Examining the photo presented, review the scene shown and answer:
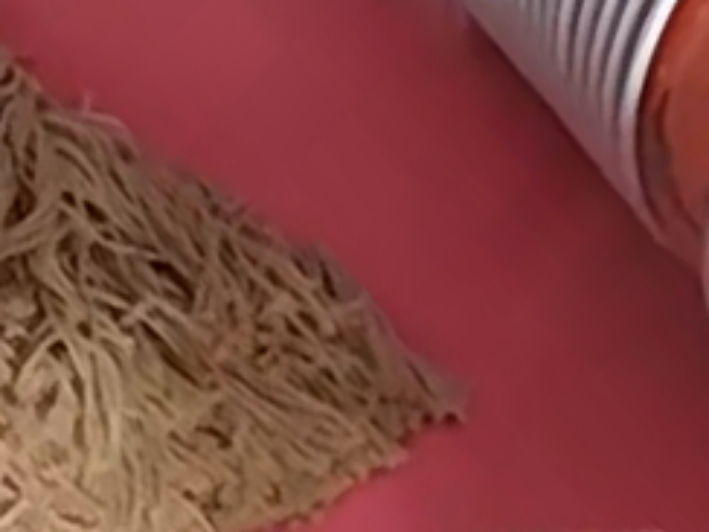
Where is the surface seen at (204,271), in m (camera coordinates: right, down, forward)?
(-0.042, 0.002, 0.483)

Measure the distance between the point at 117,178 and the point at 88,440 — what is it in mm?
98

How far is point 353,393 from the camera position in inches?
19.09

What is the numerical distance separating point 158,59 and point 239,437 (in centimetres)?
18.4

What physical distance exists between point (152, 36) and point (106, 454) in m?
0.201

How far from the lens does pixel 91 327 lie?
0.465 meters

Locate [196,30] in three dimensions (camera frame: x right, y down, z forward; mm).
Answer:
(-56, -84, 605)

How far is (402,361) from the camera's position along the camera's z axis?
498mm

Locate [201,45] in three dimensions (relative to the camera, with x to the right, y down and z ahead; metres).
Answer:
(-0.054, -0.078, 0.603)

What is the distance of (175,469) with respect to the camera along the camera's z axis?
0.469 meters

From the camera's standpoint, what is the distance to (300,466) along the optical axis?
469 millimetres

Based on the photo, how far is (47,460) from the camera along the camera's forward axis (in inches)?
18.01

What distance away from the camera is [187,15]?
1.993 feet

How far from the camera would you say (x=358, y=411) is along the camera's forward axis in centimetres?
48.3

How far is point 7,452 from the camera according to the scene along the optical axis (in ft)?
1.485
